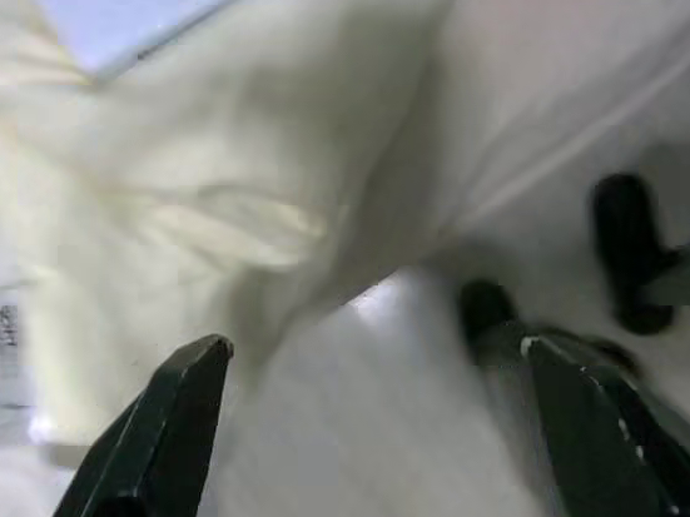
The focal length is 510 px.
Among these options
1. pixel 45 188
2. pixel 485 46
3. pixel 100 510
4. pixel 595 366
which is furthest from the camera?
pixel 485 46

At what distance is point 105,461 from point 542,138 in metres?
0.28

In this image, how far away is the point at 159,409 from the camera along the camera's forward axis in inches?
3.02

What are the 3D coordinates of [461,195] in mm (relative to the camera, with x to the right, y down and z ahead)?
(67, -36, 295)

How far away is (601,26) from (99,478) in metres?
0.28

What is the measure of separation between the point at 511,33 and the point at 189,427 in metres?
0.23

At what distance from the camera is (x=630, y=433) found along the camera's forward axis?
2.83 inches

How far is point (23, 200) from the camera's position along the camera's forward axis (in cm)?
15.6

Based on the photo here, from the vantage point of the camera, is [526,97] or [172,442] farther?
[526,97]

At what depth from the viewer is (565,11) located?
0.24 m

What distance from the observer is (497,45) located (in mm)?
243

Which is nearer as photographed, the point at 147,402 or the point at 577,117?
the point at 147,402

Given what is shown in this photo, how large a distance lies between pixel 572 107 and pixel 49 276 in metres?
0.26

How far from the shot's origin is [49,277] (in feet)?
0.55

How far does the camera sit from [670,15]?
0.820 feet

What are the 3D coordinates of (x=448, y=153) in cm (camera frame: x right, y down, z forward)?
(5.4, -5.5, 26.9)

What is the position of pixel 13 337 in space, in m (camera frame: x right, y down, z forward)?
(-0.121, 0.029, 0.184)

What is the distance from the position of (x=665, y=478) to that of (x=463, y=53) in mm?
215

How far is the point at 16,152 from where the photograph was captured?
16.5cm

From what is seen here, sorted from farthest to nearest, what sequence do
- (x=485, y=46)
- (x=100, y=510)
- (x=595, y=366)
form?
(x=485, y=46), (x=595, y=366), (x=100, y=510)

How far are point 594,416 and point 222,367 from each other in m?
0.07

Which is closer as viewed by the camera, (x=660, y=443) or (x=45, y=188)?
(x=660, y=443)

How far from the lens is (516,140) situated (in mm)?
288
